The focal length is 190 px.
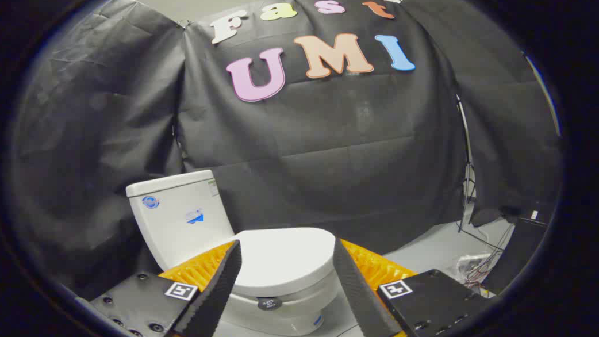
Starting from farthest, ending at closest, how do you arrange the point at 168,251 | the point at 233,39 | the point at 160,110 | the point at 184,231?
1. the point at 233,39
2. the point at 160,110
3. the point at 184,231
4. the point at 168,251

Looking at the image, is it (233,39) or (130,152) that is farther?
(233,39)

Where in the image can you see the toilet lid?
(284, 258)

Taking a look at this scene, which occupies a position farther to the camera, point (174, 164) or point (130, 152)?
point (174, 164)

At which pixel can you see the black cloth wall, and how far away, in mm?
[322, 146], 800 mm

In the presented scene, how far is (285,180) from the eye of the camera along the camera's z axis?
833 mm

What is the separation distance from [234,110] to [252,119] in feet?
0.37

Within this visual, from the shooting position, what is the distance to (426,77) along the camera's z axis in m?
0.71

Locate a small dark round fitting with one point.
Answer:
(268, 303)

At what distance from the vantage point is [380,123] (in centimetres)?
76.7

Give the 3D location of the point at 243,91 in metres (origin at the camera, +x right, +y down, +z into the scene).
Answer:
(-0.267, -0.428, 0.815)

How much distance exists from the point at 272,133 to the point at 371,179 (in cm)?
49.6

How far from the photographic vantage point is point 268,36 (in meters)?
0.77

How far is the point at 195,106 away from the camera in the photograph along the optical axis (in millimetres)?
840

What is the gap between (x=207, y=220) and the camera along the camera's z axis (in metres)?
0.60

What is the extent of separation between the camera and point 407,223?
2.658ft

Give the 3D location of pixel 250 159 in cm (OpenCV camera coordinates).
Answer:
(-22.5, -4.7, 84.3)

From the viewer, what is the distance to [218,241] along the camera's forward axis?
0.61m

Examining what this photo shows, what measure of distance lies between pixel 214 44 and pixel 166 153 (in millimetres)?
805

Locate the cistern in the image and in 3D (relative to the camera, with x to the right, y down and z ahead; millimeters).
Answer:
(180, 218), at (-378, 182, 498)

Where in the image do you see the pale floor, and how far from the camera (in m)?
[425, 252], 0.704 m

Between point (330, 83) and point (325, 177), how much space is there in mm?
492
